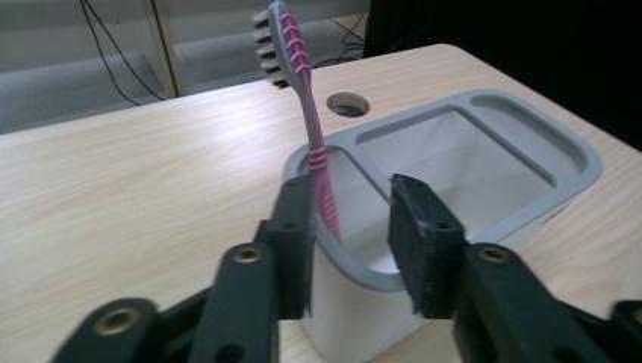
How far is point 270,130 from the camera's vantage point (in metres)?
0.327

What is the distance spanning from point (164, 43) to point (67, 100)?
1.605 feet

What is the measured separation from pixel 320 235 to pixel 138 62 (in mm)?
1559

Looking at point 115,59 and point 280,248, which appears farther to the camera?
point 115,59

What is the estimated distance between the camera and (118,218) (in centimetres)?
24.3

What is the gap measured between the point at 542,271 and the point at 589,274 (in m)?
0.037

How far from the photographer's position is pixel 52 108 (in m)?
1.318

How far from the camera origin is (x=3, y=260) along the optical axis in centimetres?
21.3

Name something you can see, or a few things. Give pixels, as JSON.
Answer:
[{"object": "pink-and-grey plastic toothbrush", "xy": [308, 127]}]

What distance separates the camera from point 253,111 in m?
0.347

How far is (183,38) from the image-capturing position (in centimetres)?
131.9

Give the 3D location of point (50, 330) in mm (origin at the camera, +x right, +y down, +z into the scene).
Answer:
(-156, 86, 188)

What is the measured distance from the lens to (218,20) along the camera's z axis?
1345 mm

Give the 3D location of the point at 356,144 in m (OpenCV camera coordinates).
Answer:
(0.016, -0.017, 0.150)

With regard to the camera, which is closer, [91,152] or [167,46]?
[91,152]

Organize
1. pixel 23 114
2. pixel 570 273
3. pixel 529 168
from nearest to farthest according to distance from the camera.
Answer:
pixel 529 168 < pixel 570 273 < pixel 23 114

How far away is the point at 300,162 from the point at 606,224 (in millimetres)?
300

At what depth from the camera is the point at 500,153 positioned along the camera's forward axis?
17.3 cm
